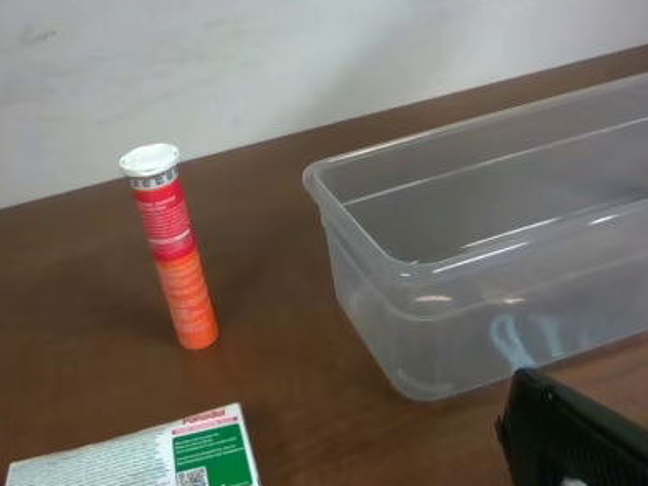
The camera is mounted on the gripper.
what sideways move puts the gripper in line with the container seen at 595,248?
Right: 161 mm.
In the approach direction, what's the distance between the fingertips and the container seen at 595,248?
144 mm.
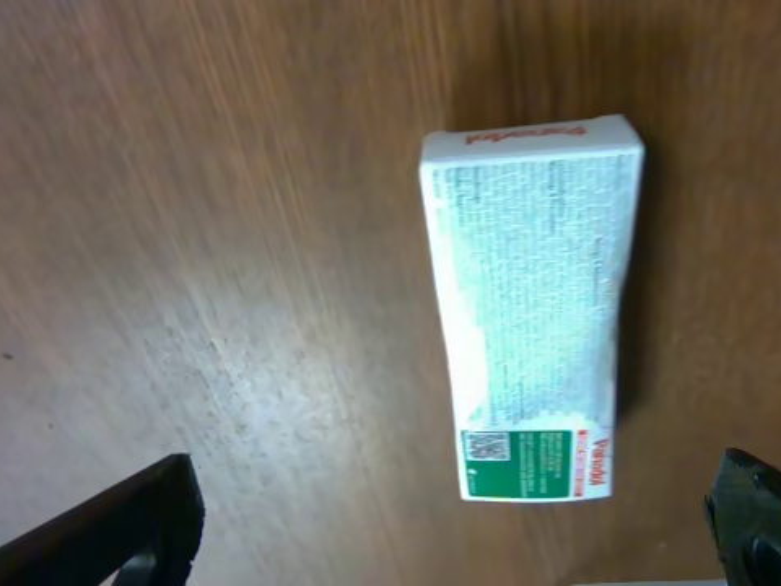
what sideways move puts the gripper in line with the box seen at 532,186?
Right: 17 mm.
In the approach direction, what's the distance between the fingertips and the box seen at 532,186?
50 mm.
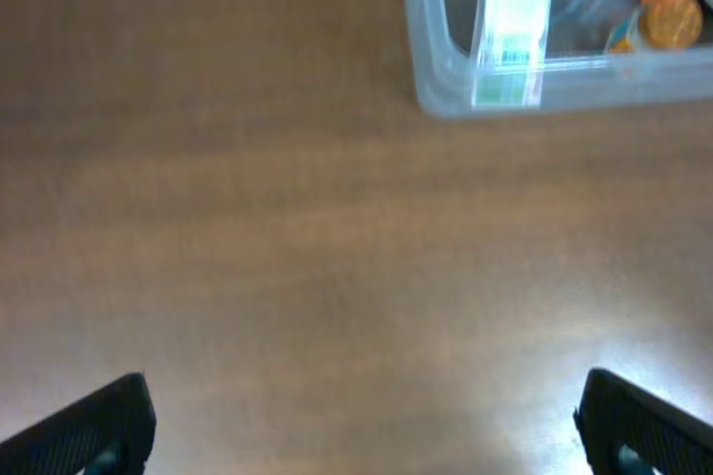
what sideways move puts the gripper in line with the container seen at 488,79?
Right: 68 mm.
In the approach direction, what's the distance between the fingertips and the container seen at 488,79?
199 mm.
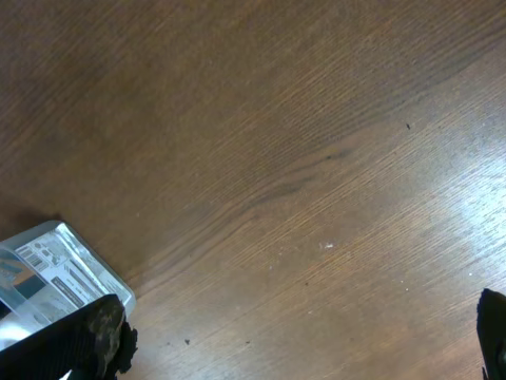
what sideways move puts the gripper in line with the container seen at 41,270?
Left: 187 mm.
In the approach direction, what's the distance between the fingertips and the container seen at 41,270?
134 mm.
